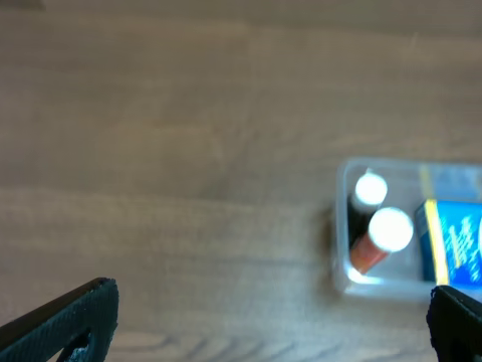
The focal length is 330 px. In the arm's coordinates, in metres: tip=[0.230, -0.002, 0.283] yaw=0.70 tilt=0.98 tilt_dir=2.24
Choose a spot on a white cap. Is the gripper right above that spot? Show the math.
White cap: pixel (390, 230)
Where the gripper would land: (257, 350)
Offset right in the image ≈ 0.104 m
Offset up in the image ≈ 0.081 m
Image right, in the arm's axes = (cos(yaw), sin(yaw)) = (cos(0.70), sin(0.70)) = (0.765, 0.644)
Image up, in the arm's axes = (-sin(yaw), cos(yaw)) = (-0.644, 0.765)
Move = offset right * image right + offset up * image up = 0.104 * (0.765, 0.644) + 0.081 * (-0.644, 0.765) = (0.027, 0.129) m
Goal = tip + move = (0.230, -0.002) + (0.027, 0.129) = (0.257, 0.127) m
Length of the move = sqrt(0.027^2 + 0.129^2) = 0.132 m
Lined up (within 0.02 m)? 0.132 >= 0.02, so no
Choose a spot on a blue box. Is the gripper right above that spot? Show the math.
Blue box: pixel (462, 249)
Where the gripper would land: (257, 350)
Offset right in the image ≈ 0.228 m
Offset up in the image ≈ 0.102 m
Image right, in the arm's axes = (cos(yaw), sin(yaw)) = (cos(0.70), sin(0.70)) = (0.765, 0.644)
Image up, in the arm's axes = (-sin(yaw), cos(yaw)) = (-0.644, 0.765)
Move = offset right * image right + offset up * image up = 0.228 * (0.765, 0.644) + 0.102 * (-0.644, 0.765) = (0.109, 0.225) m
Goal = tip + move = (0.230, -0.002) + (0.109, 0.225) = (0.339, 0.223) m
Length of the move = sqrt(0.109^2 + 0.225^2) = 0.250 m
Lined up (within 0.02 m)? 0.250 >= 0.02, so no
